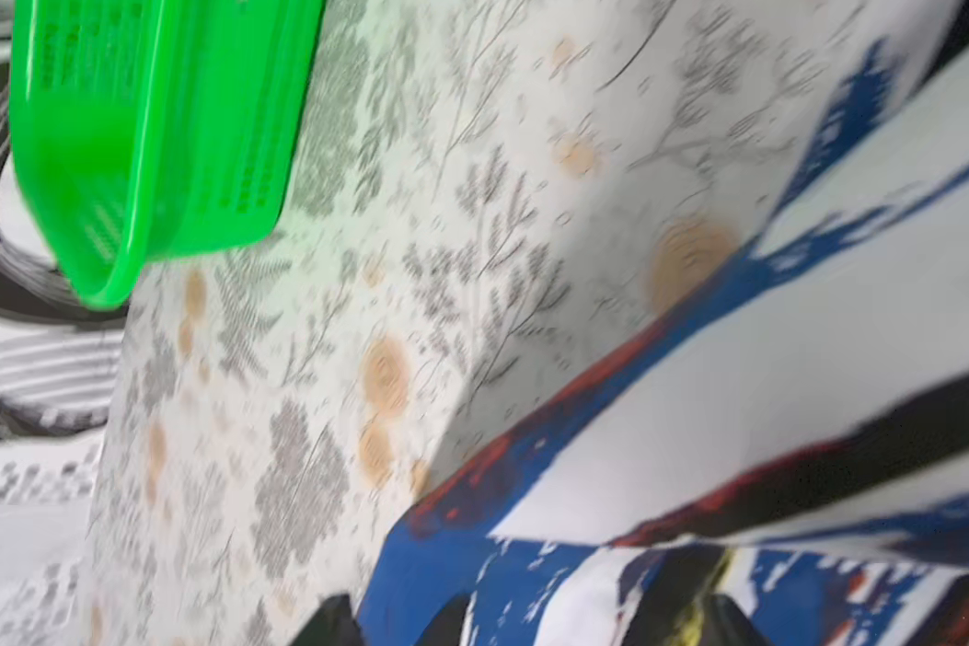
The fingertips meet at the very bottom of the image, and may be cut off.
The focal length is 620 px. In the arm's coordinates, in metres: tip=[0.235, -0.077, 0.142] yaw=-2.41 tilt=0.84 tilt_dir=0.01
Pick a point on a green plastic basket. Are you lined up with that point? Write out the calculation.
Green plastic basket: at (167, 11)
Spot straight below the gripper: (799, 467)
Offset right in the image ≈ -0.231 m
Offset up in the image ≈ 0.167 m
Image right, in the arm's axes = (cos(yaw), sin(yaw)) = (cos(-2.41), sin(-2.41)) = (-0.744, -0.668)
Image up, in the arm's axes = (-sin(yaw), cos(yaw)) = (0.668, -0.744)
Move = offset right × image right + offset up × image up = -0.231 × (-0.744, -0.668) + 0.167 × (0.668, -0.744) = (0.283, 0.030) m
New position = tip + move = (0.235, -0.077) + (0.283, 0.030) = (0.518, -0.047) m
Length of the move = √(0.283² + 0.030²) = 0.285 m
Lined up (within 0.02 m)? 0.285 ≥ 0.02, so no
